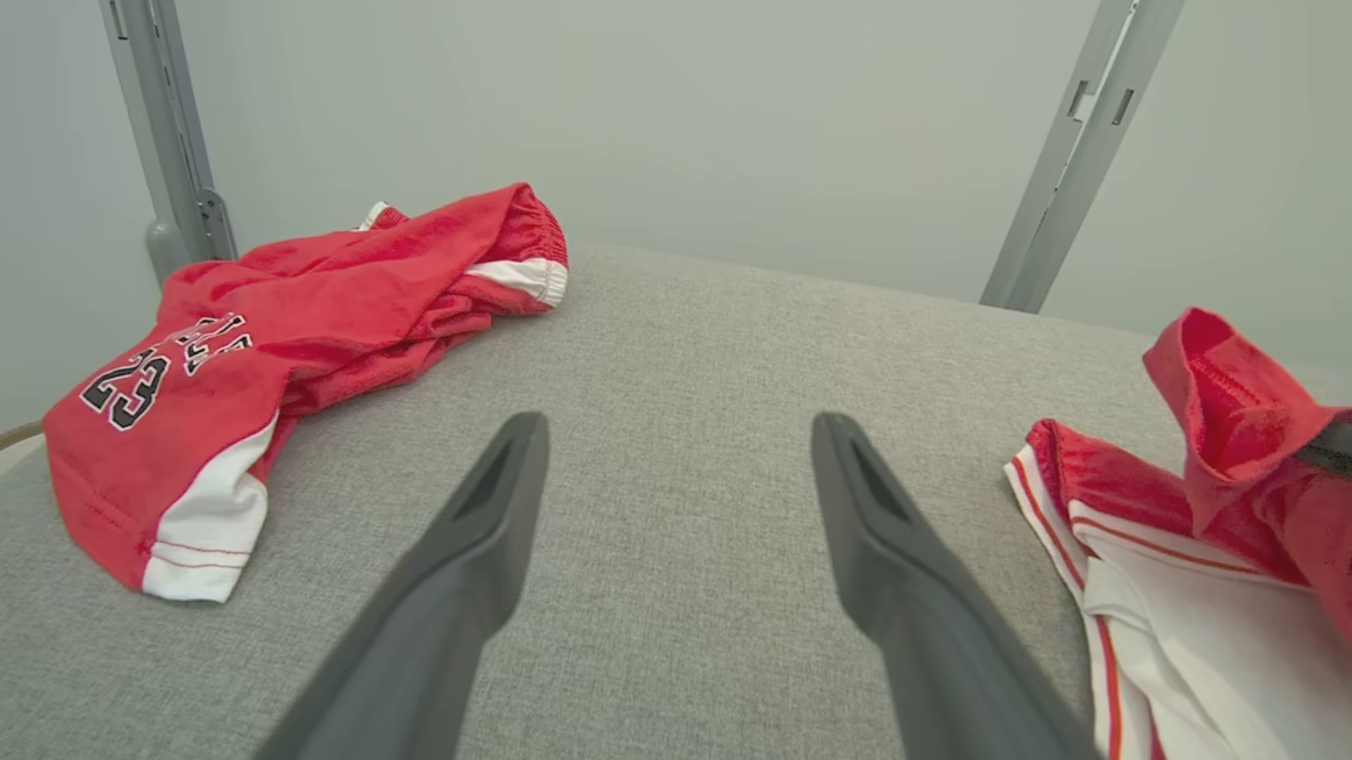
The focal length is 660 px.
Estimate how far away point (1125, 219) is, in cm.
71.0
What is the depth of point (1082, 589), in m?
0.243
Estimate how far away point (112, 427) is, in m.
0.249
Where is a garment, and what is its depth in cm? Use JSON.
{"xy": [302, 325], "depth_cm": 28.0}
